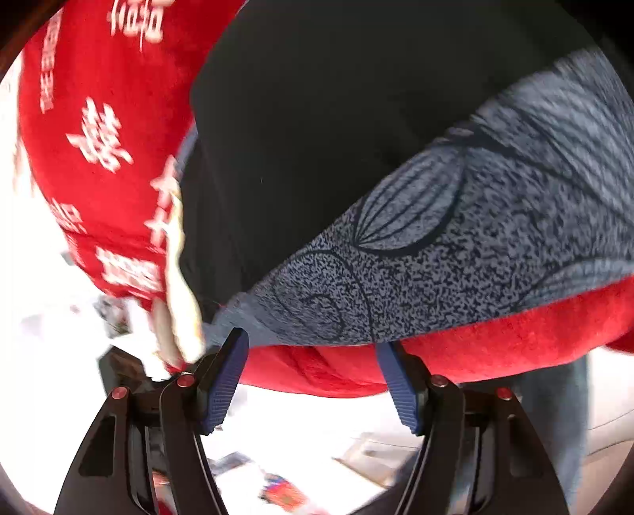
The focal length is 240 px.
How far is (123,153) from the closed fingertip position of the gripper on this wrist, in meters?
0.593

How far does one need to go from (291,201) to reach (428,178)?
2.53 inches

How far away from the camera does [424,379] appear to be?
7.0 centimetres

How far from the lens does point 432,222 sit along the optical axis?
68 mm

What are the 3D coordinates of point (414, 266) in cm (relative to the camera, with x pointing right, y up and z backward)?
(3.5, 0.1, -7.7)

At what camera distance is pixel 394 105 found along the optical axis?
0.224ft

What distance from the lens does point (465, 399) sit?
0.061m

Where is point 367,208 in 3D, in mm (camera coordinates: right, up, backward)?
(20, 21, -83)

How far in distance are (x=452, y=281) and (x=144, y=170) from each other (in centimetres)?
65.2

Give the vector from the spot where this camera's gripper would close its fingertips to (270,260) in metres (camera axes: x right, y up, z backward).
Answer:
(-0.023, 0.041, -0.004)

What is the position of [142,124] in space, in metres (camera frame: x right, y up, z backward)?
(-0.345, 0.293, -0.346)

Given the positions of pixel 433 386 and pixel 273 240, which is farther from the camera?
pixel 273 240

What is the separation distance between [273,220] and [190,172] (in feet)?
0.922

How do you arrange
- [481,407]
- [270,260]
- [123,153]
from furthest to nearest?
[123,153]
[270,260]
[481,407]

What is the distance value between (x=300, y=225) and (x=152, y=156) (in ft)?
1.778

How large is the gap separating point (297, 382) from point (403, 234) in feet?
0.664

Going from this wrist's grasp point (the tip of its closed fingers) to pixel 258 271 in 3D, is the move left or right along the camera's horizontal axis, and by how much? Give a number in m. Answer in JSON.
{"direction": "left", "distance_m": 0.033}

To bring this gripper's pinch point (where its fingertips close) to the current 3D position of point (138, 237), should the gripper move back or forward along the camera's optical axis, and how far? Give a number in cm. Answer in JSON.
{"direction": "forward", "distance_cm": 60.7}

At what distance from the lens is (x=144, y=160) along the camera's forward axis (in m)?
0.436

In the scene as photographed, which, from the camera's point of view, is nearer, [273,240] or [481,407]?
[481,407]

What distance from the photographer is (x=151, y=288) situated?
3.984 ft

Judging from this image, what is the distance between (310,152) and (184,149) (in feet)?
1.222

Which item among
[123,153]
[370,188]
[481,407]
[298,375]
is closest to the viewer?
[481,407]

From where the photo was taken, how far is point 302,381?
224mm

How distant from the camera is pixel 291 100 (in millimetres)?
93

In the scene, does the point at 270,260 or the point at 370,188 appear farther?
the point at 270,260

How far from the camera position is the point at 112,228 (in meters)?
0.651
